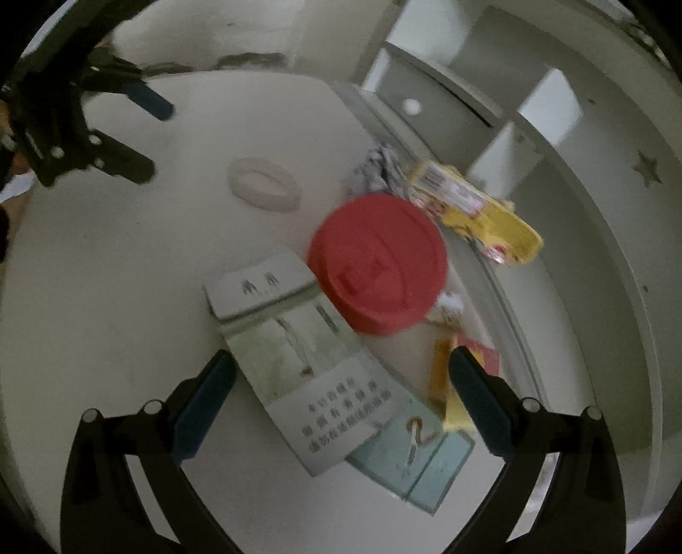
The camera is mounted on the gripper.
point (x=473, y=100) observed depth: 21.2 cm.
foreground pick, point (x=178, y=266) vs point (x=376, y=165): Point (x=178, y=266).
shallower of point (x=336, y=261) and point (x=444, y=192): Point (x=336, y=261).
